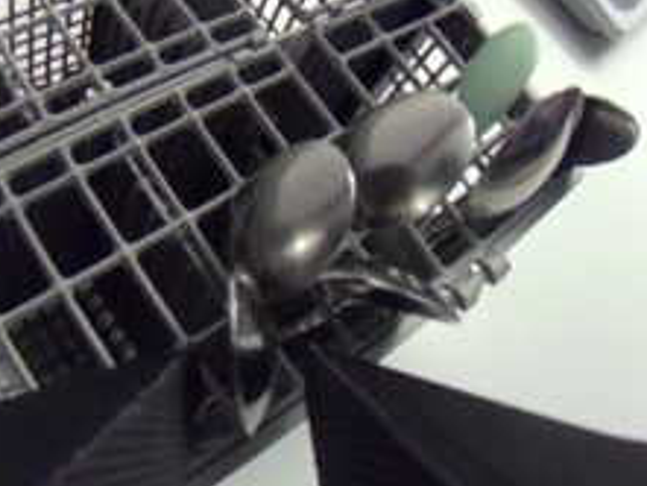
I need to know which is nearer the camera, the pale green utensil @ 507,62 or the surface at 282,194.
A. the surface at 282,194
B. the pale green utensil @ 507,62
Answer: A.
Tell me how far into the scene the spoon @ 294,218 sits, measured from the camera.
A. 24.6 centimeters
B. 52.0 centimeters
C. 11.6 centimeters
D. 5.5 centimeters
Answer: C.
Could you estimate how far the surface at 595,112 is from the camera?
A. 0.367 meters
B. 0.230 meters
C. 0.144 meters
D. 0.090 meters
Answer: C.
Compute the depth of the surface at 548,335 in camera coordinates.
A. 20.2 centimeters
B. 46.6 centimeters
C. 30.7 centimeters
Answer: C.
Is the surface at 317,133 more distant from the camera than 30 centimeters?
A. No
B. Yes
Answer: A.
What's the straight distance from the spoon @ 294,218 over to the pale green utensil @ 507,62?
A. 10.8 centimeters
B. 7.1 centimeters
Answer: B.
